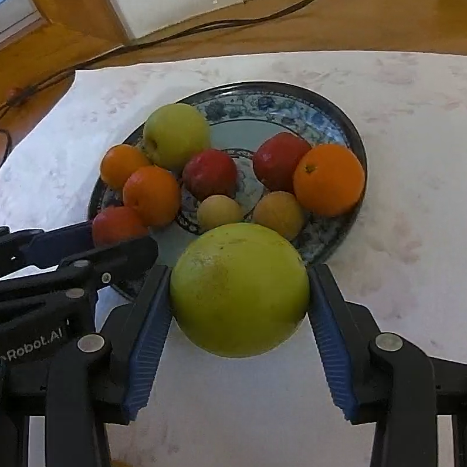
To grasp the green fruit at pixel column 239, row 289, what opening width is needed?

0.043 m

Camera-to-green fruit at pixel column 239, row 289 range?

Somewhere near 0.098 m.

